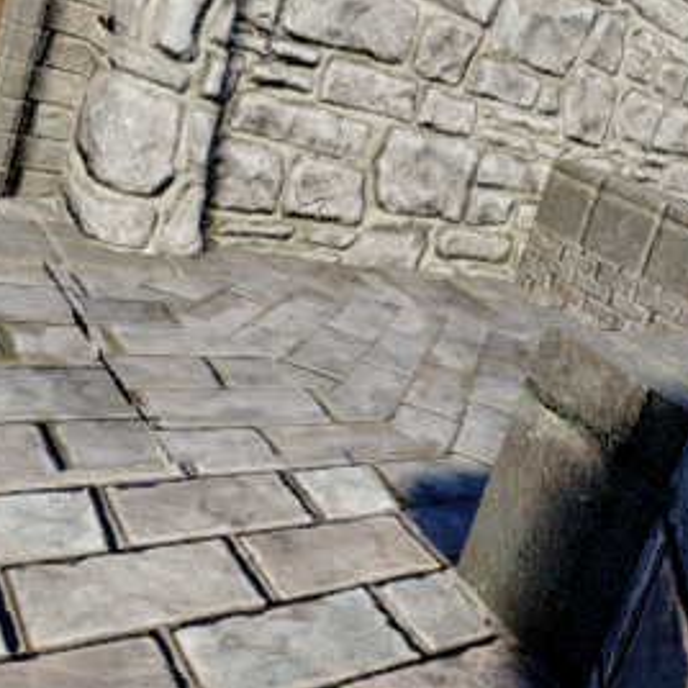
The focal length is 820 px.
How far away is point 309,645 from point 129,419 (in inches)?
67.5

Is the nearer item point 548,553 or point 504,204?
point 548,553

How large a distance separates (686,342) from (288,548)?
0.88m

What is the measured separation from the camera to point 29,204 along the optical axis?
4795 mm

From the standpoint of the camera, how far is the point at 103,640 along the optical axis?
1327 mm

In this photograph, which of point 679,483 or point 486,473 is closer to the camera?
point 679,483

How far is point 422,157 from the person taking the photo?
5470 millimetres

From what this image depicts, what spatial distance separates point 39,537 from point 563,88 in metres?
5.25

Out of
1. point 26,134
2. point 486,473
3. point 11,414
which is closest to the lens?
point 11,414

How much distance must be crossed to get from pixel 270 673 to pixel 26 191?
4.06 meters

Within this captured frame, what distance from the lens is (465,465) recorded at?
326 centimetres

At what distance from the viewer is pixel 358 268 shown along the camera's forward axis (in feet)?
18.3

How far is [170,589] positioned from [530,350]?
3769 millimetres

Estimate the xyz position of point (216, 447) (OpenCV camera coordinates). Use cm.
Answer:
(-39, 32, 292)

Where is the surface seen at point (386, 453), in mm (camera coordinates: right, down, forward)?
(186, 403, 3242)

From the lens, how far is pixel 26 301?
3667 millimetres

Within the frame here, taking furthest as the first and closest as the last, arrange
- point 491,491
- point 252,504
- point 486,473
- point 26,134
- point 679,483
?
point 26,134
point 486,473
point 252,504
point 491,491
point 679,483

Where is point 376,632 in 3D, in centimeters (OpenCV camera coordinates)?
(7, 47, 146)

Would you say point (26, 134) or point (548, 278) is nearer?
point (26, 134)

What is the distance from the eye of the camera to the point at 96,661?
1.29 m

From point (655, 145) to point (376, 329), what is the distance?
360 centimetres

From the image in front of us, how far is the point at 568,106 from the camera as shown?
19.3 feet

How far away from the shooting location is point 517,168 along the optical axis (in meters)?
5.91
